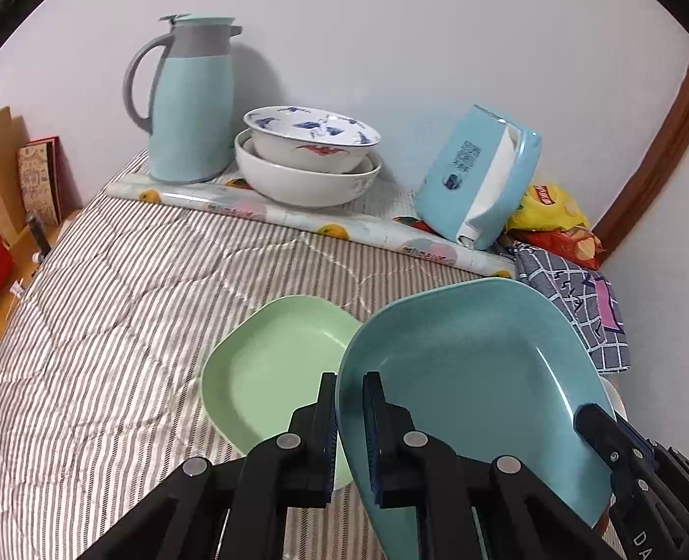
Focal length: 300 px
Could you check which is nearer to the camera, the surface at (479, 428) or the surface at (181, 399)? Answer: surface at (479, 428)
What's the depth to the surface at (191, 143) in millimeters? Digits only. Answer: 339
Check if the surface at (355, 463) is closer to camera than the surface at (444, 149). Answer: Yes
